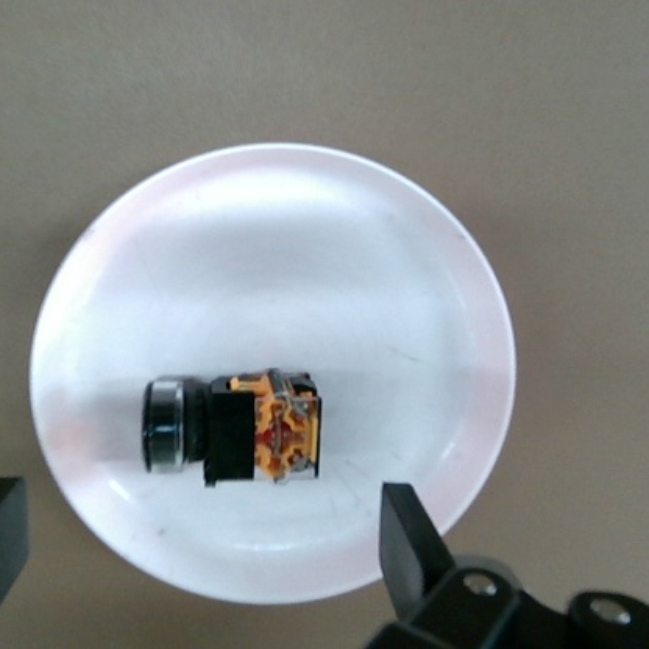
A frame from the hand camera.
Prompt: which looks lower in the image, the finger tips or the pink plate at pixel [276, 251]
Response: The finger tips

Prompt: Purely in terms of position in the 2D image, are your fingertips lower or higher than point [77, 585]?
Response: Higher

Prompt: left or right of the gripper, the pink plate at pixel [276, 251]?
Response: right

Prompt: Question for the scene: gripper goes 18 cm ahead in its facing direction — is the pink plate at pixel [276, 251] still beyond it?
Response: No

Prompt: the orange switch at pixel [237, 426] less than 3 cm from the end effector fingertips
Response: No

